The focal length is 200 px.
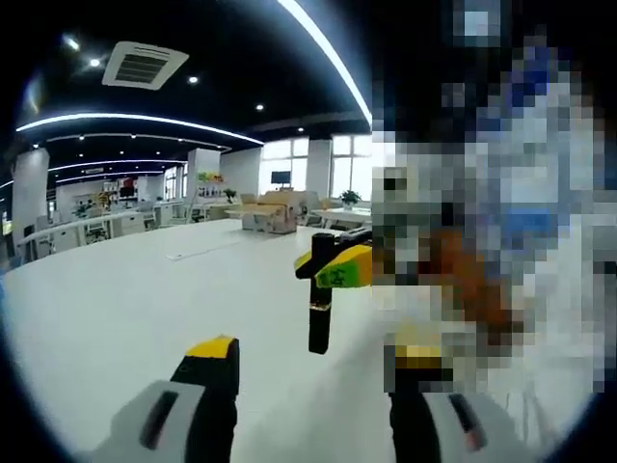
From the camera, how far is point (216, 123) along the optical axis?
3964 millimetres

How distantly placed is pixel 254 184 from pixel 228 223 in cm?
501.0

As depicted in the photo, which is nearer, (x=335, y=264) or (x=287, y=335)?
(x=335, y=264)

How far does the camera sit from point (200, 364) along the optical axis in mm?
68

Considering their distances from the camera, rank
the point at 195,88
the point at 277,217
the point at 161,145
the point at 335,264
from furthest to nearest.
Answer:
the point at 161,145 → the point at 195,88 → the point at 277,217 → the point at 335,264

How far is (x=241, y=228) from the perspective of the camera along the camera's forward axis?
3.255 feet

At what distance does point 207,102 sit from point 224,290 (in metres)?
4.274

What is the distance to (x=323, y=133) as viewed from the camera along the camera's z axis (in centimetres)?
487.9

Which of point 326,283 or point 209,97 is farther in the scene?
point 209,97

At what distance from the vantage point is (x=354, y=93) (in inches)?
93.69

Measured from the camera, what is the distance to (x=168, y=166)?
210.73 inches

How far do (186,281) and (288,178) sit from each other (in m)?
5.262

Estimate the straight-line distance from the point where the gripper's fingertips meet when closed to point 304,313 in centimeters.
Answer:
17.4

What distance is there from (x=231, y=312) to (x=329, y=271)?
212 millimetres

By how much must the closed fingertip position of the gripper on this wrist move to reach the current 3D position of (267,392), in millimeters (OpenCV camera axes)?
(-39, 86, 23)

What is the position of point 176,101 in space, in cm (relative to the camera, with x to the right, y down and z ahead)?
(-258.6, -269.1, 249.8)

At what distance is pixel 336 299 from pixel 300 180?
539.2cm

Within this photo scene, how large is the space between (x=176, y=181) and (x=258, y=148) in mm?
2906

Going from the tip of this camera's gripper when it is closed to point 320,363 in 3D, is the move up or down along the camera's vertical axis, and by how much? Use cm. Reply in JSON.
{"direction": "down", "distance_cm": 7.8}

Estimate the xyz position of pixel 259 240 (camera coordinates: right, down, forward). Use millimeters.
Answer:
(-194, -9, 728)

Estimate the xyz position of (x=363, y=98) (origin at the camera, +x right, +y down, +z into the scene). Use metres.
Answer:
(0.825, -2.320, 2.596)

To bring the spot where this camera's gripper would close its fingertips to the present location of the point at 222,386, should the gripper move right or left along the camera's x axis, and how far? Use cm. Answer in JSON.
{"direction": "left", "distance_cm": 3.2}

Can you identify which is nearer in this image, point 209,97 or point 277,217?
point 277,217

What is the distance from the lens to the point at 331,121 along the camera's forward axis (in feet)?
13.418

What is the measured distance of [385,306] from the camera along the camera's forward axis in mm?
309

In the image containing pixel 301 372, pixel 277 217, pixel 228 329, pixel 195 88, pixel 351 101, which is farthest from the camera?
pixel 351 101

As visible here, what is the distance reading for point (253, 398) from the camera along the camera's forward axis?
5.35 inches
